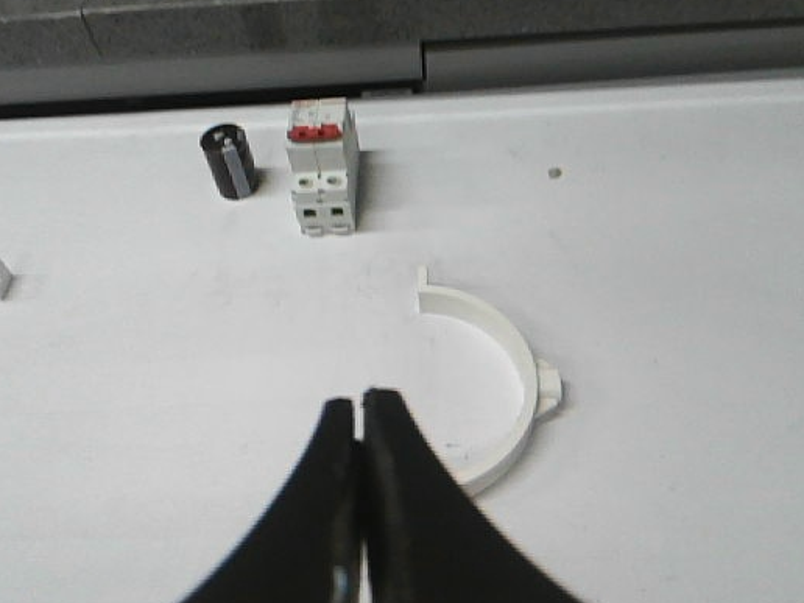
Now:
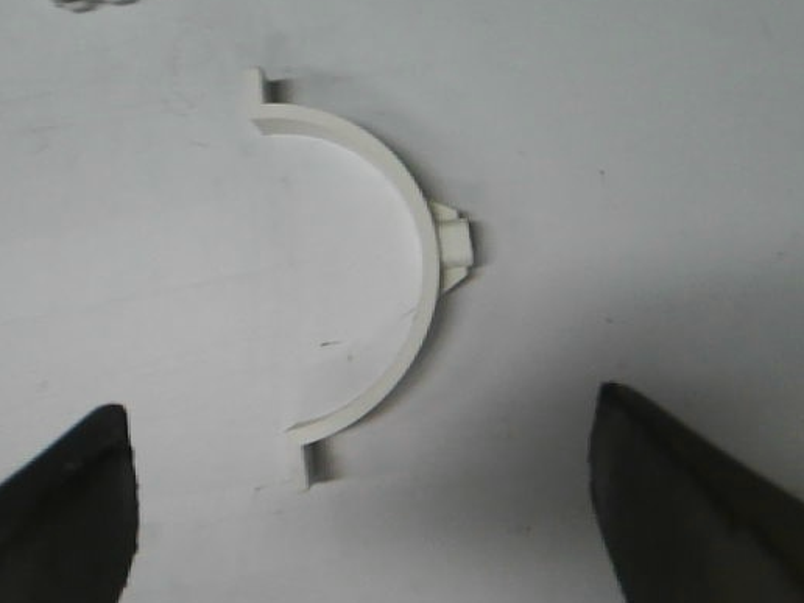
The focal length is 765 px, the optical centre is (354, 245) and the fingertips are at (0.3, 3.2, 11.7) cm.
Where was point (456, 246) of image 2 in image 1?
[550, 381]
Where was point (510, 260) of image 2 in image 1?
[586, 408]
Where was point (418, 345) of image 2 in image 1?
[519, 447]
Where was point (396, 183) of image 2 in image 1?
[509, 350]
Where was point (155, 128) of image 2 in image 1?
[349, 301]
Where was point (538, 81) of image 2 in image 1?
[610, 303]
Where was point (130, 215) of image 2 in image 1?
[323, 350]
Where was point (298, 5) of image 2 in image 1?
[452, 245]
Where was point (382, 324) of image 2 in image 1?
[491, 438]
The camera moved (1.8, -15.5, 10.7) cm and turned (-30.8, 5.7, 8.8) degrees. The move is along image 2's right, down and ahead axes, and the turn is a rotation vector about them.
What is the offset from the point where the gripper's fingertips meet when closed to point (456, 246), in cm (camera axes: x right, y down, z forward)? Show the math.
Same point in image 1: (550, 381)
Lens distortion: small
Corrected for the turn = (550, 381) rotated by (30.8, -5.7, -8.8) degrees = (465, -70)
Parallax in y = -70 - 246 = -316 px
Pixels from centre = -70 - 245 = -315 px
Depth = (focal length * move down - pixels from centre * move ahead) / parallax = (765 * (-15.5) - (-315) * 10.7) / (-316) = (-11857.5 - (-3370.5)) / (-316) = -8487 / (-316) = 26.9 cm
Right of the camera = (x - centre x) * depth / focal length = (456 - 354) * 26.9 / 765 = 3.6 cm
Down from the camera = (y - centre y) * depth / focal length = (246 - 245) * 26.9 / 765 = 0.0 cm
From the fingertips = (right, down, depth) - fingertips = (3.6, 0.0, 26.9) - (0.3, 3.2, 11.7) = (3.3, -3.2, 15.2) cm
Is that point where the fingertips would close? no
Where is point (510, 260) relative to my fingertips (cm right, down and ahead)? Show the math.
Same point in image 1: (586, 408)
Lens distortion: small
Corrected for the turn = (586, 408) rotated by (30.8, -5.7, -8.8) degrees = (502, -46)
Parallax in y = -46 - 260 = -306 px
Pixels from centre = -46 - 245 = -291 px
Depth = (focal length * move down - pixels from centre * move ahead) / parallax = (765 * (-15.5) - (-291) * 10.7) / (-306) = (-11857.5 - (-3113.7)) / (-306) = -8743.8 / (-306) = 28.6 cm
Right of the camera = (x - centre x) * depth / focal length = (510 - 354) * 28.6 / 765 = 5.8 cm
Down from the camera = (y - centre y) * depth / focal length = (260 - 245) * 28.6 / 765 = 0.6 cm
From the fingertips = (right, down, depth) - fingertips = (5.8, 0.6, 28.6) - (0.3, 3.2, 11.7) = (5.5, -2.6, 16.9) cm
Is that point where the fingertips would close? no
